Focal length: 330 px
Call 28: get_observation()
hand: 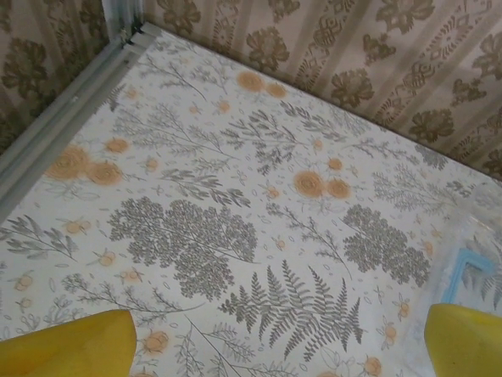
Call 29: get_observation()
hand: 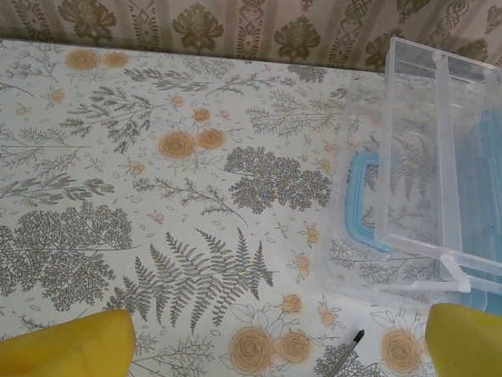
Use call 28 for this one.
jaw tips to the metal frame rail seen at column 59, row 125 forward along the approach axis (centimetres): 30.7
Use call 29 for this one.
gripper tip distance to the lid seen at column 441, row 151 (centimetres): 26.7
